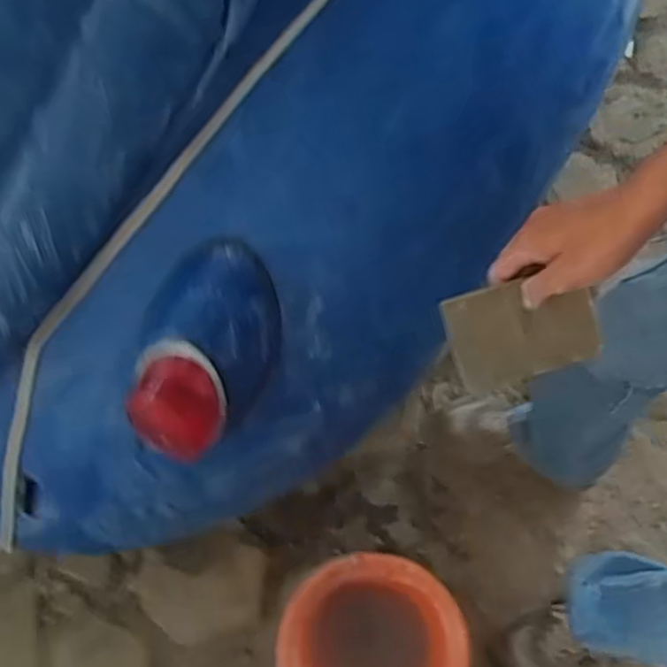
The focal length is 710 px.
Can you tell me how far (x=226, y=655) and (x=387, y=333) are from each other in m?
0.615

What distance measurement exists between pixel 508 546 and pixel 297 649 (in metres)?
0.392

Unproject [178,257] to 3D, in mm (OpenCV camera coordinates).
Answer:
(-145, -71, 662)

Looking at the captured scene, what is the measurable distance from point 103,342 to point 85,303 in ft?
0.146

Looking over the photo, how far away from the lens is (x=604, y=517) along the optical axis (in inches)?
45.09

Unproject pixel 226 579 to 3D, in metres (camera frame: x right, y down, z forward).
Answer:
(-0.166, 0.383, 1.098)

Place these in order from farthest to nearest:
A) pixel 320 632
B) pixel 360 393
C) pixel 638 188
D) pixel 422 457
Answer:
1. pixel 422 457
2. pixel 320 632
3. pixel 360 393
4. pixel 638 188

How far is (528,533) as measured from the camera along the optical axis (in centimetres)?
113.8

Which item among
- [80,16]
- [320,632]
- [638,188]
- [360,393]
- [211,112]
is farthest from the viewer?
[320,632]

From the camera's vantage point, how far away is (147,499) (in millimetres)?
800

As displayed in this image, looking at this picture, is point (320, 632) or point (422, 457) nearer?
point (320, 632)

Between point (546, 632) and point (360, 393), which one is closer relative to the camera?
point (360, 393)

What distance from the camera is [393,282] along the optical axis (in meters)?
0.689

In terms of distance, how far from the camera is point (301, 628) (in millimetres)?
941

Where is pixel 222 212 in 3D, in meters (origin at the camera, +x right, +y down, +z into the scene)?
(-0.101, -0.110, 0.646)

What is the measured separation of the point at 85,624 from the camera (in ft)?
3.507

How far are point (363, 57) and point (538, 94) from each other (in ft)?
0.561

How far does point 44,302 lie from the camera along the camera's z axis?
2.245ft

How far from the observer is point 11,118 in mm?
565

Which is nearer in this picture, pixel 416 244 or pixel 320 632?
pixel 416 244

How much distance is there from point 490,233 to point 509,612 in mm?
676

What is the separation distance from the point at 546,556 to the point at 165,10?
3.143 ft

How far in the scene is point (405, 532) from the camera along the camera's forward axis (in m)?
1.136
